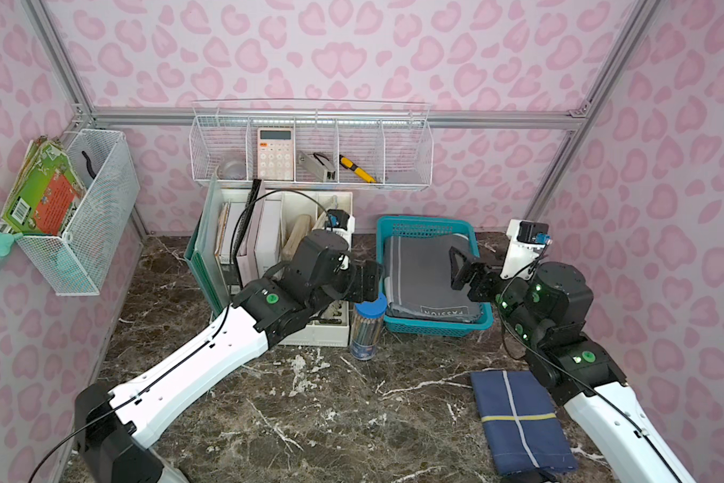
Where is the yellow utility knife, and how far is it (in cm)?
(358, 170), 99.8 cm
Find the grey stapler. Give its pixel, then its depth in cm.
(316, 162), 101.1 cm
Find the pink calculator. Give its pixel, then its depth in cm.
(275, 145), 96.4 cm
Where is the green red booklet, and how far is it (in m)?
(48, 185), 0.746 m
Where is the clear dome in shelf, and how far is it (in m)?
(235, 170), 0.999 m
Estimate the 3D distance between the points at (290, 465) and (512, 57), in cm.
99.9
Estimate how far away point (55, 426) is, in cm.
87.0
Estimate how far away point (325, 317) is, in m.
1.023
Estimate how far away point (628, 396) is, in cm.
47.3
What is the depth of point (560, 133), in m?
1.024
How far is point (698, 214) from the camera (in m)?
0.720
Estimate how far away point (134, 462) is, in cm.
41.3
